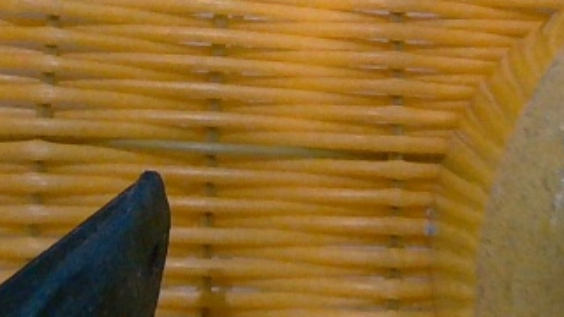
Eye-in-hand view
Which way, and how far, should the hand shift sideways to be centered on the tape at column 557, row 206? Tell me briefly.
About 1.3 cm right, I think.

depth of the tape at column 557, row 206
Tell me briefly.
Approximately 8.7 cm.

